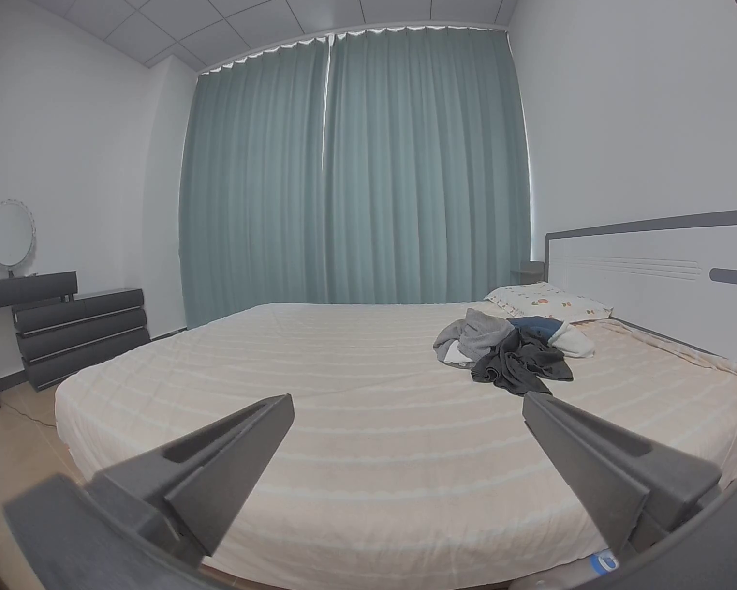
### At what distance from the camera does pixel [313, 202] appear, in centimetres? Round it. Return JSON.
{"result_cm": 198}

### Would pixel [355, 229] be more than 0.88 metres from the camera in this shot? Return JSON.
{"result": true}

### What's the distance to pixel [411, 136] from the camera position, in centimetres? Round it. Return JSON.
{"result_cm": 174}

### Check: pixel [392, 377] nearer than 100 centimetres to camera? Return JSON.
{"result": true}

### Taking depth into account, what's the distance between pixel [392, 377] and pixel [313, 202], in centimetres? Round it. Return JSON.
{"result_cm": 173}

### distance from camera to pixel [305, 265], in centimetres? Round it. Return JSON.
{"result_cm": 208}

